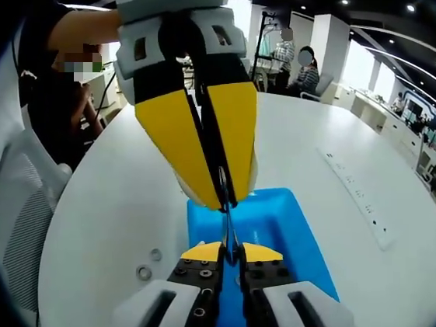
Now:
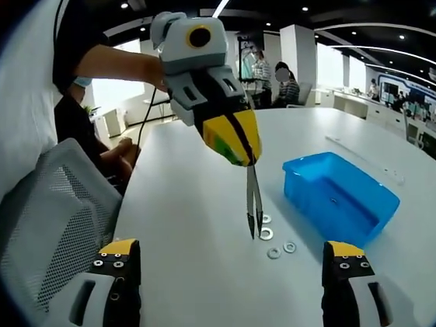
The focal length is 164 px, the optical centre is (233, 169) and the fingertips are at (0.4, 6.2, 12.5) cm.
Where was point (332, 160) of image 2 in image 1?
[286, 199]
